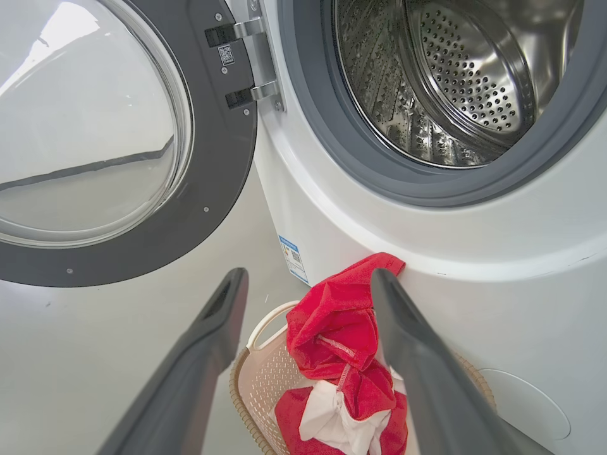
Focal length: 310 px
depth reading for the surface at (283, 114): 0.48 meters.
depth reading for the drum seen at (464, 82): 0.64 meters.
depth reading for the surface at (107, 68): 0.37 meters.
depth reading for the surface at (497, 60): 0.59 meters.
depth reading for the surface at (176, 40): 0.39 meters.
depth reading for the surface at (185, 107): 0.42 meters.
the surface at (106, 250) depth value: 0.46 meters.
